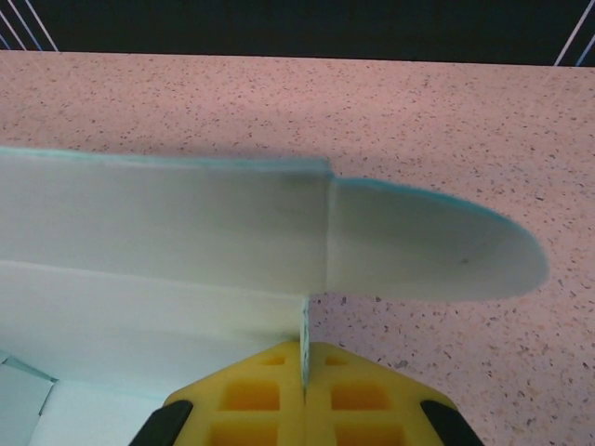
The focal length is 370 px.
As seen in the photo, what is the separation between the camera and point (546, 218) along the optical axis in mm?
243

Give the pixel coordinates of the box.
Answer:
[185,224]

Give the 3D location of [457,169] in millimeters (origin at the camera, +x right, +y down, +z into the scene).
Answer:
(118, -43, 270)

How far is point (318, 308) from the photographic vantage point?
8.46 inches

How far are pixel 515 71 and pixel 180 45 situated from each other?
1.059 ft

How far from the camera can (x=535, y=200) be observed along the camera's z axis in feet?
0.825

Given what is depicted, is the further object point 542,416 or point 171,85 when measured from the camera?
point 171,85

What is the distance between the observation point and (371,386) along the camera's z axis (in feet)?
0.230

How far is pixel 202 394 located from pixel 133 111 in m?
0.319

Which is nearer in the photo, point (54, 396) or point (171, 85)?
point (54, 396)

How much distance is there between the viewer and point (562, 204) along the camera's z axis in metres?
0.248

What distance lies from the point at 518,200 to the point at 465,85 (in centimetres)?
13.1

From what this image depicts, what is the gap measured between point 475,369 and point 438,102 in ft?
0.724

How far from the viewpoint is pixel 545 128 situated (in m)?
0.290

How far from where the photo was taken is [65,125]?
12.48 inches

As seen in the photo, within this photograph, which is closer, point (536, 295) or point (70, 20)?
point (536, 295)

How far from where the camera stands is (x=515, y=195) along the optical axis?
0.836 ft

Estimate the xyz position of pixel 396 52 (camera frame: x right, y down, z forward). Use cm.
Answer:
(9.3, -16.5, 34.3)
